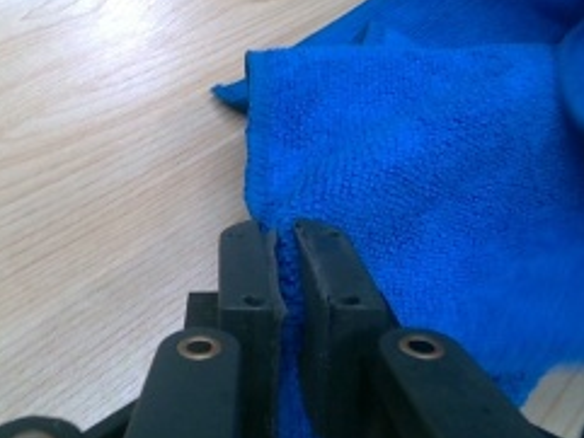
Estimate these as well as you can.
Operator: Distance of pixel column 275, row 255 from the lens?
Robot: roughly 10.2 centimeters
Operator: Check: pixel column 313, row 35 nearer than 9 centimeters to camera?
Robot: no
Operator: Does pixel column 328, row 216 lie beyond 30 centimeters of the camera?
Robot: no
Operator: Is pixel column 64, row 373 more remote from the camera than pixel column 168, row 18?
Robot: no
